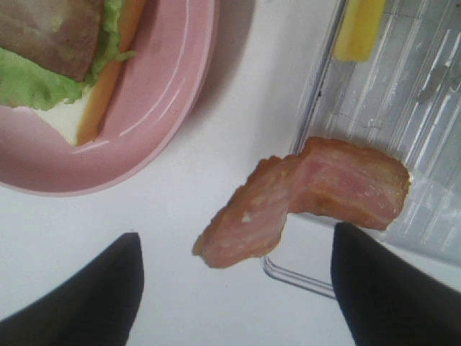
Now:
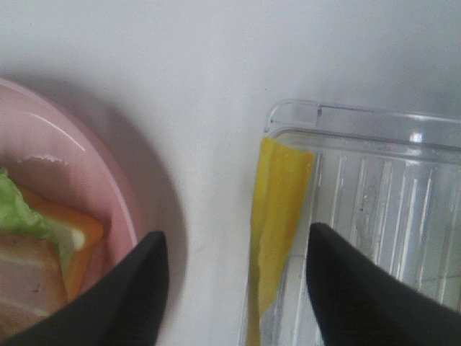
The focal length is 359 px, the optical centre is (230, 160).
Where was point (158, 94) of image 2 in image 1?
out of view
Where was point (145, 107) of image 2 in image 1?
out of view
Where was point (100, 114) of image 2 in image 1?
out of view
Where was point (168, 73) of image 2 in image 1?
out of view
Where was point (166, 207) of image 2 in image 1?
out of view
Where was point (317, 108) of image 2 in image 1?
out of view
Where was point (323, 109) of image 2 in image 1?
out of view
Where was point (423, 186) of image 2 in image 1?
out of view
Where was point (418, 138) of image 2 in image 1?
out of view
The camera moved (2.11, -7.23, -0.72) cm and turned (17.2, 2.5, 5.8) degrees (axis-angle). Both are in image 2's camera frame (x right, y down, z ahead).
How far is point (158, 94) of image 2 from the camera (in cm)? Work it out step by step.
Same point in image 1: out of view, so can't triangulate
Estimated depth ≈ 19.2 cm
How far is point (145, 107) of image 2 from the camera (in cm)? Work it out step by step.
Same point in image 1: out of view, so can't triangulate
Estimated depth ≈ 19.4 cm
